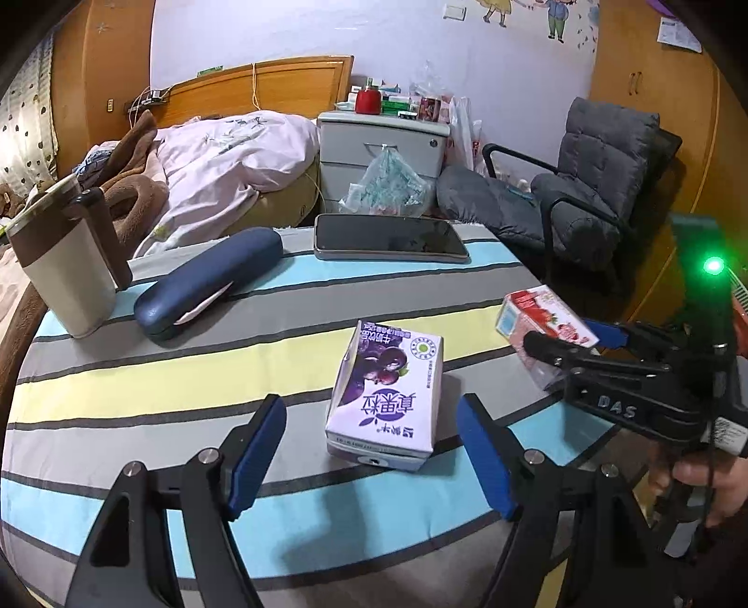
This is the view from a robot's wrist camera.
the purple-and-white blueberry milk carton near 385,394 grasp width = 50 mm
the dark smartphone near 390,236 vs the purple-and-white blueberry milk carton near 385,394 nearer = The purple-and-white blueberry milk carton
